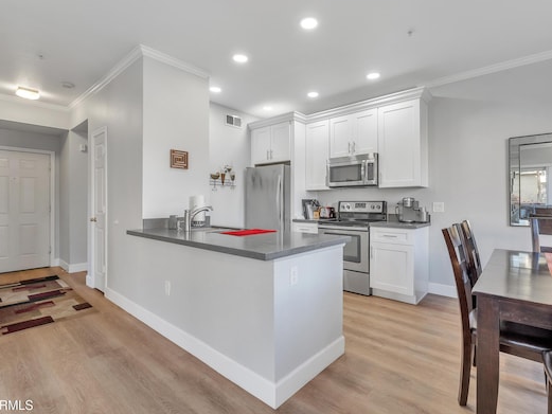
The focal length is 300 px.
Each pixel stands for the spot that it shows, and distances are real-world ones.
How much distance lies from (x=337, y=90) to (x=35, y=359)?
4034 millimetres

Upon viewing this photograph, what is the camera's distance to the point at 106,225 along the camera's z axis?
3661mm

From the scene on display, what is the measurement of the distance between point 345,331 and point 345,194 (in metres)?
2.29

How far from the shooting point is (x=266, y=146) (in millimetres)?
4839

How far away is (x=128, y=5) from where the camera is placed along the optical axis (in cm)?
233

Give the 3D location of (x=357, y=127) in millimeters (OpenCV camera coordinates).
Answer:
(1135, -1097, 3983)

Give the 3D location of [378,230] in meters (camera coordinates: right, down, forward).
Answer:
(1.25, 0.28, 3.51)

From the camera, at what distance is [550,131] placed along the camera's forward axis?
2.80m

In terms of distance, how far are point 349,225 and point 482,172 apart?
164cm

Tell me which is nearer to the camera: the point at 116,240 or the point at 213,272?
the point at 213,272

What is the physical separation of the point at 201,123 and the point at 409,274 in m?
2.94

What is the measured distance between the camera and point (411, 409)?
1.64 m

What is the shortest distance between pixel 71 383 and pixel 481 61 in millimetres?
4516

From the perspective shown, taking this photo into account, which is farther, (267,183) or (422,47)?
(267,183)

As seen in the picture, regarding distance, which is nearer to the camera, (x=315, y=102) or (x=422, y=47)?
(x=422, y=47)

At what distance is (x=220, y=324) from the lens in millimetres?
2079

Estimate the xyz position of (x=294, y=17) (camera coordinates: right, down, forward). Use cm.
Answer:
(15, -154, 236)

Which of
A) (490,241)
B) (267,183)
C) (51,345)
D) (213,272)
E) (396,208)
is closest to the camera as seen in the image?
(213,272)

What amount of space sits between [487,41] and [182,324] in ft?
12.1

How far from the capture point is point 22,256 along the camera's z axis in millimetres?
5247

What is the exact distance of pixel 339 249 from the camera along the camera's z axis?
2.25 m

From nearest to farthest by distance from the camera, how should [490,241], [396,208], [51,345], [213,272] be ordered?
[213,272]
[51,345]
[490,241]
[396,208]

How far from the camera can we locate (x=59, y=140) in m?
5.49
